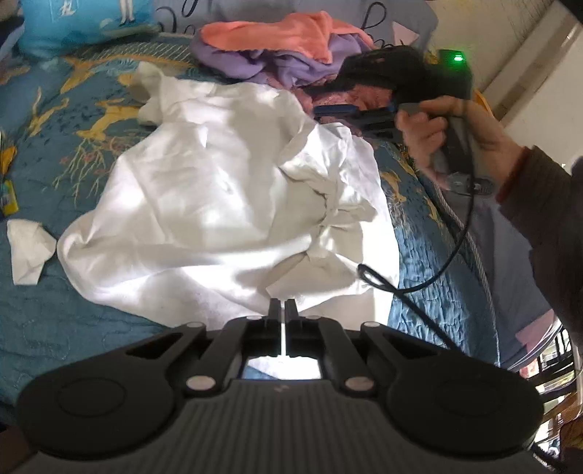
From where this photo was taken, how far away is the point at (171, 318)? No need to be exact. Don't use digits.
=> one hundred sixty-eight millimetres
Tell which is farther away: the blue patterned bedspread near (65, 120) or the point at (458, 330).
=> the point at (458, 330)
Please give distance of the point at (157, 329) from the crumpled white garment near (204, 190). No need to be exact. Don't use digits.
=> one hundred fourteen millimetres
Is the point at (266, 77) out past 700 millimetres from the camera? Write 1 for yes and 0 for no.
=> 0
